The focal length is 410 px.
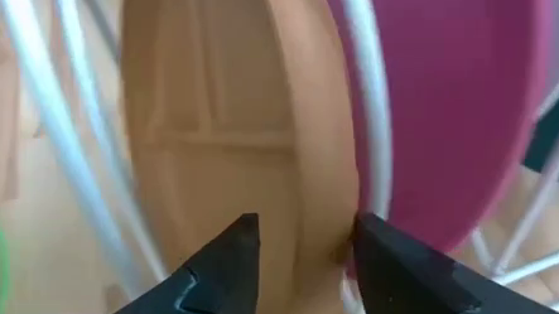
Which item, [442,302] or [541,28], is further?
[541,28]

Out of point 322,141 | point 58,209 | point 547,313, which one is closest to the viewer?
point 547,313

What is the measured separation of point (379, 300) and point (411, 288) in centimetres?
1.7

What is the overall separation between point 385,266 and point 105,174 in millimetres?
230

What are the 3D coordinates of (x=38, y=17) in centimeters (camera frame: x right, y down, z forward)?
(-22.5, -13.0, 38.1)

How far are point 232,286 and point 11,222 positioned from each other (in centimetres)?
23.7

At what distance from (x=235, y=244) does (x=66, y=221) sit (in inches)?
8.07

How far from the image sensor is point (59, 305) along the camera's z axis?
0.713ft

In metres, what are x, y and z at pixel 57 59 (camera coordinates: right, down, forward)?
(-0.185, -0.081, 0.342)

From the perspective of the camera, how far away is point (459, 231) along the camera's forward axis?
11.7cm

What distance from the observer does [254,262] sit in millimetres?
88

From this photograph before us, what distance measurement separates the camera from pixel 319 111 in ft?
0.284

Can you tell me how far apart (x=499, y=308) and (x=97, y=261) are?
0.221 meters

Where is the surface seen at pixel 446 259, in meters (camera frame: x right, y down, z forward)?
(0.031, 0.019, 0.077)

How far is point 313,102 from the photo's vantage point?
8.6 cm

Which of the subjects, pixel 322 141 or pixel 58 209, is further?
pixel 58 209

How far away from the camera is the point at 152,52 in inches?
7.16

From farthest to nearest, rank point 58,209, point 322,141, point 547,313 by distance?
point 58,209, point 322,141, point 547,313

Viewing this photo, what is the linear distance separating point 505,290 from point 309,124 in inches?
1.82

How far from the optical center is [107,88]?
31.7cm

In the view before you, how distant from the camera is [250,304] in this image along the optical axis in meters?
0.088

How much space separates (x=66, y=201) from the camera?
0.843ft
